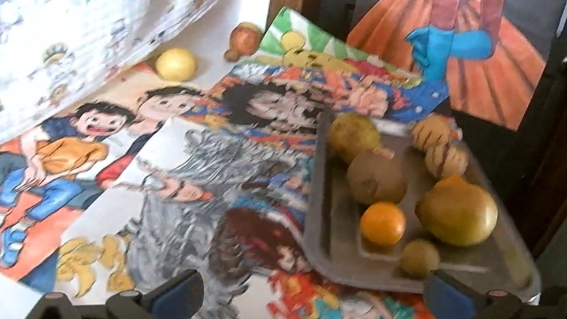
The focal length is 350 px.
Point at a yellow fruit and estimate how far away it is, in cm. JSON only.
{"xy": [384, 222], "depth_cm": 25.8}
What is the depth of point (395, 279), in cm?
22.5
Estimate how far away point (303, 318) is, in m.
0.20
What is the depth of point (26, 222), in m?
0.19
